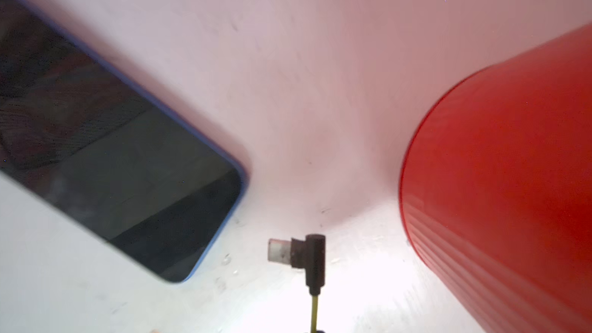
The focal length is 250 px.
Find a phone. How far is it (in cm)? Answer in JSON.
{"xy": [61, 123], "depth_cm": 11.9}
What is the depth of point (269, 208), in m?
0.131
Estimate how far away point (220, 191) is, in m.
0.126
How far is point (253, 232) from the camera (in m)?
0.134
